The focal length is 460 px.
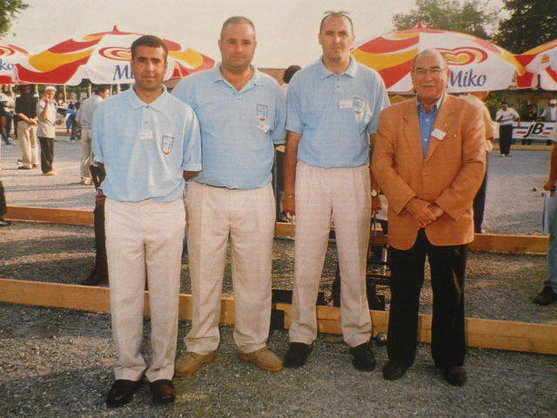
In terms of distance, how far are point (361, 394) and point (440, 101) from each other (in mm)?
2064

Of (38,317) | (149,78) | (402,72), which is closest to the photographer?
(149,78)

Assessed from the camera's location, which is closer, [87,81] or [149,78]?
[149,78]

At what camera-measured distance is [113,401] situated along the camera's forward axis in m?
2.94

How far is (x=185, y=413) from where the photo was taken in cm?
291

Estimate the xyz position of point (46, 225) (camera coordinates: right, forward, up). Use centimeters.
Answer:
(-372, 742, -26)

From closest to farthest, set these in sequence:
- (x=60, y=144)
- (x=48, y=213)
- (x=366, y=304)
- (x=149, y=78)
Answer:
(x=149, y=78) → (x=366, y=304) → (x=48, y=213) → (x=60, y=144)

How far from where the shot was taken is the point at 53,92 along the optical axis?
1161 centimetres

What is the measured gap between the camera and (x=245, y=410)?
295cm

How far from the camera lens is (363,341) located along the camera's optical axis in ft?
11.6

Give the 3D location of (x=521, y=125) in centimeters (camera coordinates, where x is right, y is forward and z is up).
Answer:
(1151, 2189, 393)

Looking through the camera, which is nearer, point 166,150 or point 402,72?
point 166,150

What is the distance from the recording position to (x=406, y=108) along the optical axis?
320 cm

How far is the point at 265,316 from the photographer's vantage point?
355cm

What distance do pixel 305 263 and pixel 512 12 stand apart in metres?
37.3

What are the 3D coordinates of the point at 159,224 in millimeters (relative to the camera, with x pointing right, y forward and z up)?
(-755, 2939, -97)

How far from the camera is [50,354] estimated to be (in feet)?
11.8

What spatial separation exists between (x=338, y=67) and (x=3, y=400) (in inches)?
126

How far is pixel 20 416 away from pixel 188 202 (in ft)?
5.59

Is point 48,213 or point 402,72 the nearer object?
point 402,72

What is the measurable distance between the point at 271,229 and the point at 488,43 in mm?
4204

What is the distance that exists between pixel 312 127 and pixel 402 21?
194 ft

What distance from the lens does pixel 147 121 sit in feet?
9.37
